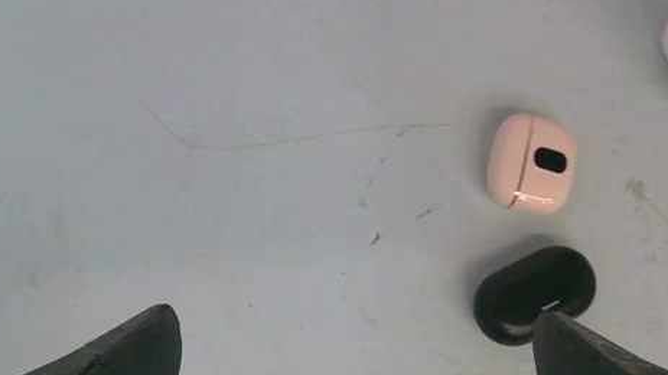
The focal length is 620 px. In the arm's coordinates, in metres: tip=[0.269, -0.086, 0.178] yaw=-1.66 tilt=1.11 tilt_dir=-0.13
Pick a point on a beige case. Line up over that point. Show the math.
Beige case: at (530, 178)
Going straight down, the gripper lands at: (328, 361)
Offset right in the image ≈ 0.102 m
Offset up in the image ≈ 0.092 m
Image right, in the arm's axes = (cos(yaw), sin(yaw)) = (cos(-1.66), sin(-1.66)) = (-0.089, -0.996)
Image up, in the arm's axes = (-sin(yaw), cos(yaw)) = (0.996, -0.089)
Move = offset right × image right + offset up × image up = 0.102 × (-0.089, -0.996) + 0.092 × (0.996, -0.089) = (0.083, -0.110) m
Goal = tip + move = (0.269, -0.086) + (0.083, -0.110) = (0.352, -0.196) m
Length of the move = √(0.083² + (-0.110)²) = 0.138 m
Lined up to begin with (within 0.02 m)? 0.138 ≥ 0.02, so no
